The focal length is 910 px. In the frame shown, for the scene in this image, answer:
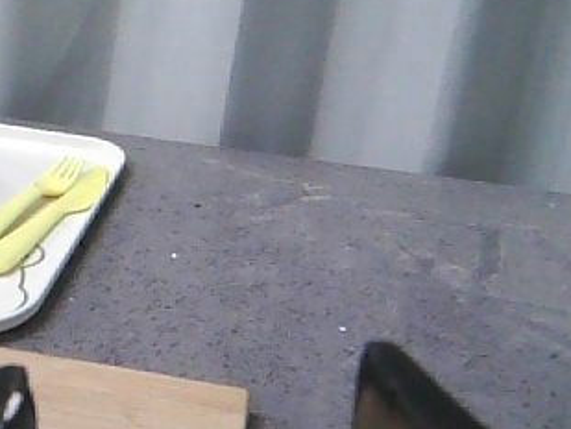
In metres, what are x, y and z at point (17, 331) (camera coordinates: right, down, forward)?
(-0.142, 0.063, 0.475)

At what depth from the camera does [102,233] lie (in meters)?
0.59

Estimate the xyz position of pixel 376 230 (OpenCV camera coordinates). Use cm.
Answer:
(6.3, 1.1, 64.7)

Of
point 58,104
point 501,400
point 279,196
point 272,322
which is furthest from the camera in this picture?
point 58,104

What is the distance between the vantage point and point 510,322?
55.9 cm

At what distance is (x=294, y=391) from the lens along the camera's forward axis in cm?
46.7

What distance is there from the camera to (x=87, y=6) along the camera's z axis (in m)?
0.75

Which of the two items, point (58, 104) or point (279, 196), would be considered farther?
point (58, 104)

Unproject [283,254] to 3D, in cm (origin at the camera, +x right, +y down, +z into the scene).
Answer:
(-0.1, 2.6, 59.8)

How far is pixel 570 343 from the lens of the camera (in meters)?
0.55

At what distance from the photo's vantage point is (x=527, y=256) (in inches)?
25.26

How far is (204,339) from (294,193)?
21.5cm

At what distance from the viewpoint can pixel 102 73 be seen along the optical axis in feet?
2.56

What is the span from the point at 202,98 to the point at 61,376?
0.38 m

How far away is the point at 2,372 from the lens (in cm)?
10.7

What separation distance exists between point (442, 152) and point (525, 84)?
8.4cm

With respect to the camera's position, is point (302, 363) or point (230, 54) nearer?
point (302, 363)

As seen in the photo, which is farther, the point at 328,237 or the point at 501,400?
the point at 328,237

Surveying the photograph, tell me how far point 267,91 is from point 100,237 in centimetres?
23.5

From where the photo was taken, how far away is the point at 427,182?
0.74 m

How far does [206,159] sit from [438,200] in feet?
0.60

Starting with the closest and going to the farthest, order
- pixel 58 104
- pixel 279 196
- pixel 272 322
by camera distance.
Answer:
1. pixel 272 322
2. pixel 279 196
3. pixel 58 104

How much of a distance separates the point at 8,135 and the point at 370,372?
63.2 cm
